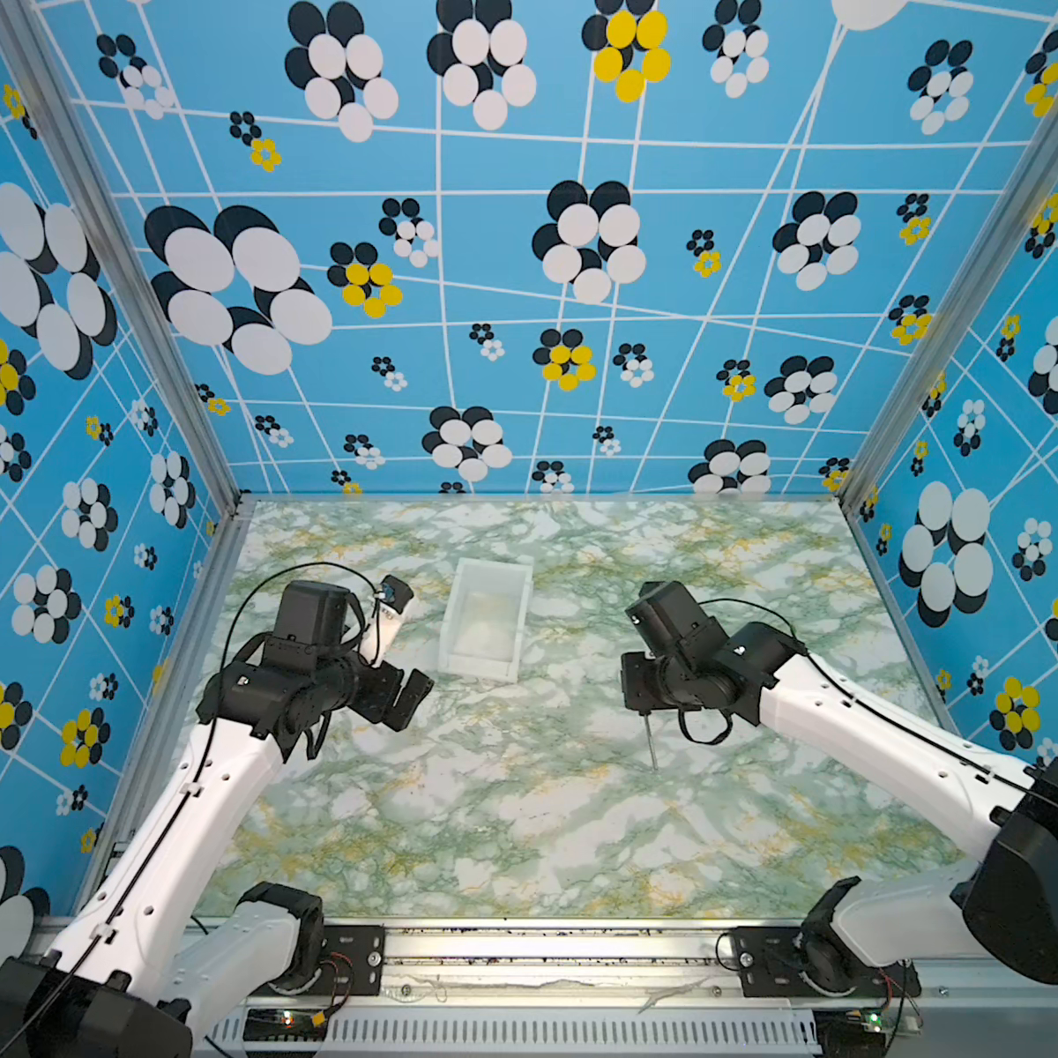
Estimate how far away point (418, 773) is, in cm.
89.7
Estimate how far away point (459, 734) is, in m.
0.931
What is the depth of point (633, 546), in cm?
115.8
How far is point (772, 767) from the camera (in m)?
0.896
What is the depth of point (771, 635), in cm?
58.6
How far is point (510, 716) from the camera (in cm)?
95.2
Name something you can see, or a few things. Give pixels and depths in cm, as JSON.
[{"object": "white plastic bin", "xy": [490, 597], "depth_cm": 107.8}]
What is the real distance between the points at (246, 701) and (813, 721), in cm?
45.8
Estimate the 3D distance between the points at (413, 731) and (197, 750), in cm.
46.9
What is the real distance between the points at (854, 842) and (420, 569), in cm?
74.6
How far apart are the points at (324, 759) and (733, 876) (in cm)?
56.0
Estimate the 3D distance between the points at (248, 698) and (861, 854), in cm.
77.7
